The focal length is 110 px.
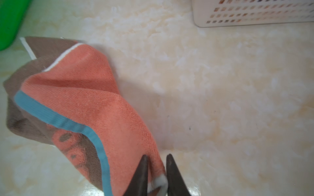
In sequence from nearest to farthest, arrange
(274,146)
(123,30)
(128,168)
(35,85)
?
(128,168) → (35,85) → (274,146) → (123,30)

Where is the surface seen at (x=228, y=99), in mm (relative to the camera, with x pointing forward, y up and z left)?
(184, -2, -121)

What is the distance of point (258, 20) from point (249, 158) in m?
0.222

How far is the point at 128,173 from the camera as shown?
0.113m

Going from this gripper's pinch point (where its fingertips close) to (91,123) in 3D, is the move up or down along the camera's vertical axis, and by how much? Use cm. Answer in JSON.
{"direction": "up", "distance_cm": 2.0}

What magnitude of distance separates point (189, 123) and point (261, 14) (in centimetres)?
20.7

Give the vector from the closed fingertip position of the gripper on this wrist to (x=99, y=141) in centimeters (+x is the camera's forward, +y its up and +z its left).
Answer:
(4.3, -0.1, 7.0)

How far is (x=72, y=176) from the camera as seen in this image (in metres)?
0.168

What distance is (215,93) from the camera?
0.187m

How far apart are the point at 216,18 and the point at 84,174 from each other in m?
0.300

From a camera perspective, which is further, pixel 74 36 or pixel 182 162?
pixel 74 36

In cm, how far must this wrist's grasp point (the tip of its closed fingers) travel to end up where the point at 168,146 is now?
8.2

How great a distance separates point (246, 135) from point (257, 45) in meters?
0.156

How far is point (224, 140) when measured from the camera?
171mm

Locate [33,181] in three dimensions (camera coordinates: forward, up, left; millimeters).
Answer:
(168, -120, 188)

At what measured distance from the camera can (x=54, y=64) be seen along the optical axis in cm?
16.7

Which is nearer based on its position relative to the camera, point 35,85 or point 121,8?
point 35,85

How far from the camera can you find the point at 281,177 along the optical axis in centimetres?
15.7

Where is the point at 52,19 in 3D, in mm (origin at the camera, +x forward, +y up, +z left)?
(232, 158, 219)

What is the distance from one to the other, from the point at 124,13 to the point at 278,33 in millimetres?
303

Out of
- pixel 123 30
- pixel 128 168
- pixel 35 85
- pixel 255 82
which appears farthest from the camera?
pixel 123 30

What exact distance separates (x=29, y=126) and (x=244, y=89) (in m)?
0.340

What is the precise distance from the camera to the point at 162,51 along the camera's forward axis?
0.678ft

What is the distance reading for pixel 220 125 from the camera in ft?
0.575

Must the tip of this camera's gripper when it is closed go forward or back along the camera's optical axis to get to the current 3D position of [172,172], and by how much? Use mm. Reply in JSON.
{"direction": "back", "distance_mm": 22}

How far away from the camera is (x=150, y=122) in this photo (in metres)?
0.180

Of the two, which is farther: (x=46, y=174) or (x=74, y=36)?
(x=74, y=36)
